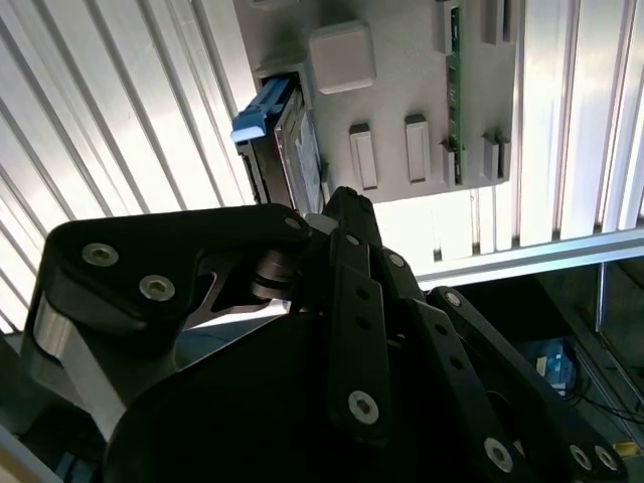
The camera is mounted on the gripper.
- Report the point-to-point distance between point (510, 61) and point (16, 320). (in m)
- 0.593 metres
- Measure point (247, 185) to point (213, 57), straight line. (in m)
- 0.115 metres
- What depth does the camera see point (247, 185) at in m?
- 0.382 metres
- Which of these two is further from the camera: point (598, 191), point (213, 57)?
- point (598, 191)
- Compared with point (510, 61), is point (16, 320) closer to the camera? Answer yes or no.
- no
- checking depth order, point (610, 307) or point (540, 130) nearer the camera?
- point (540, 130)
